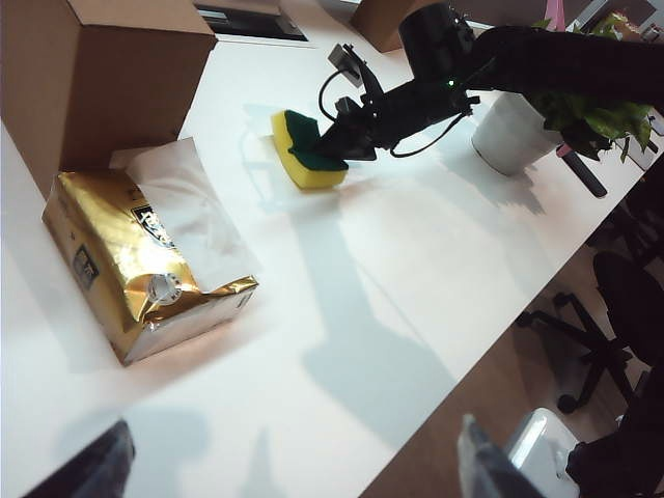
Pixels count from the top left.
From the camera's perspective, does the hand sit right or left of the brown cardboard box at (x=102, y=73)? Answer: right
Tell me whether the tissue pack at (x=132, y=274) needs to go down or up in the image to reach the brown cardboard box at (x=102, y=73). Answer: up
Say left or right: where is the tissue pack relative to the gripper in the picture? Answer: left
